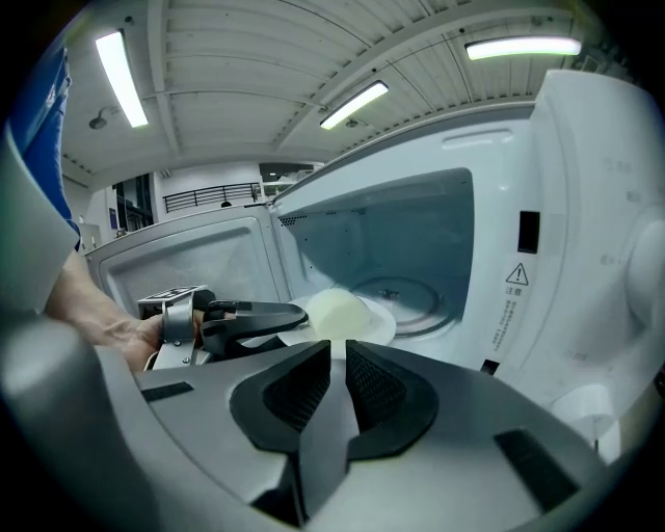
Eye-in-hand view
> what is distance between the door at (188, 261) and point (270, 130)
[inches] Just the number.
130.0
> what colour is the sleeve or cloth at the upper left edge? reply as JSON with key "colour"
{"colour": "blue"}
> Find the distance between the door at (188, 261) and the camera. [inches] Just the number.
7.8
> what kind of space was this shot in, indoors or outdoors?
indoors
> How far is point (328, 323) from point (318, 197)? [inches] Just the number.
5.7
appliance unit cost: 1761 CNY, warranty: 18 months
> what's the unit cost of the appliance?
1761 CNY
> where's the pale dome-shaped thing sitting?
on a white plate
